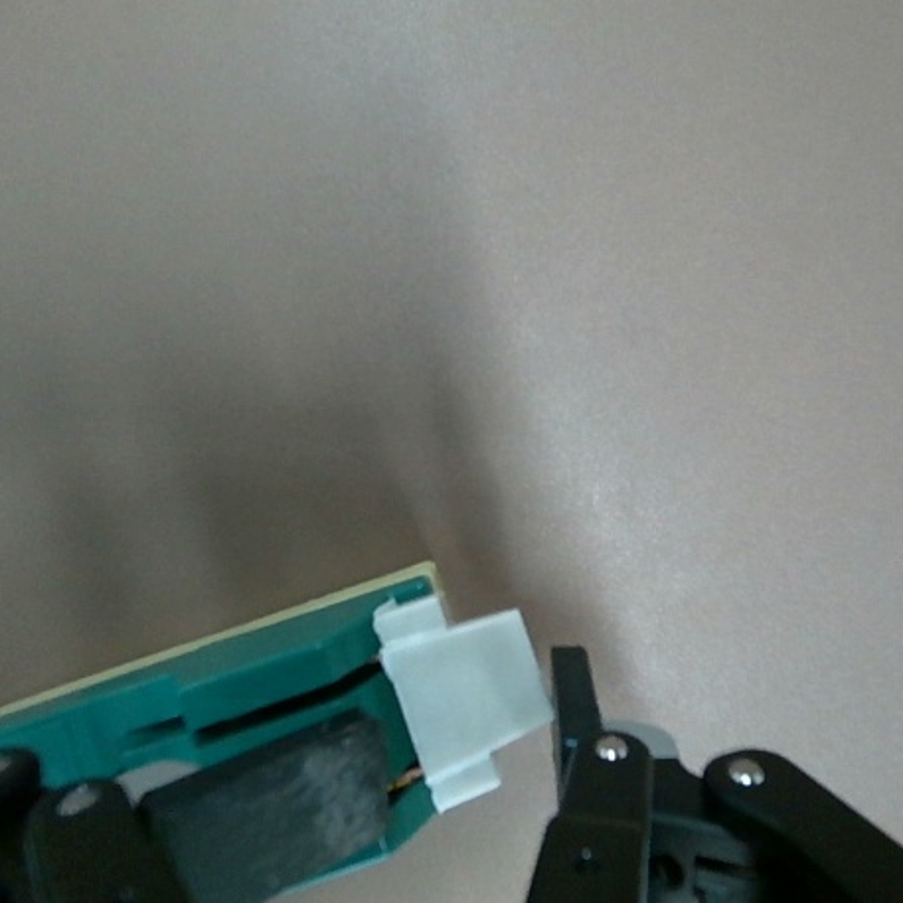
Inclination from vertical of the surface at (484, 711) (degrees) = 77
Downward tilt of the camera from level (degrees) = 89
